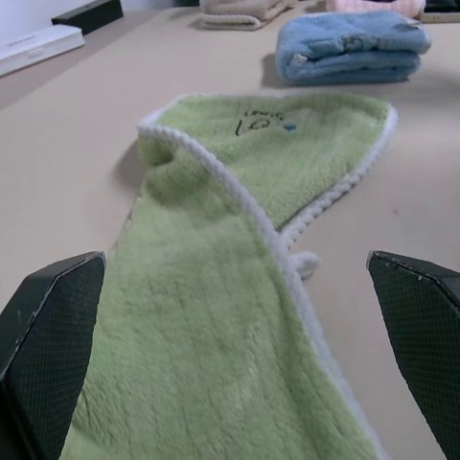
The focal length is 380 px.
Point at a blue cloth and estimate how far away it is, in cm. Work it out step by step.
Location: (326, 48)
Endpoints: (277, 50), (430, 45)
Apparent span = sqrt((430 - 277)^2 + (50 - 45)^2) = 153 px
Physical span: about 14.9 cm
Distance from the camera = focal length * physical span / apparent span = 380 * 14.9 / 153 = 37.0 cm
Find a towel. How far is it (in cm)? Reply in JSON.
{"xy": [213, 366], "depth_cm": 16.6}
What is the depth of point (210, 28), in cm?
62.9
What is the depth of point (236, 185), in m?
0.23
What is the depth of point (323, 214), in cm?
24.3
